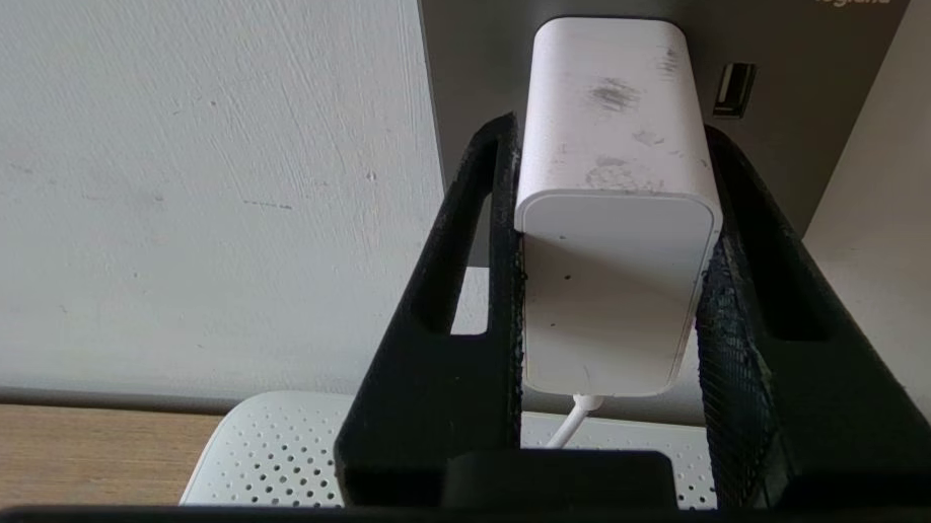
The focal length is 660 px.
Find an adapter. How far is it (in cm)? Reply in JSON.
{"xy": [617, 199], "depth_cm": 9.2}
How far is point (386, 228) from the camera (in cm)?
17.5
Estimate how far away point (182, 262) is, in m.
0.191
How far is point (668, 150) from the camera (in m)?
0.097
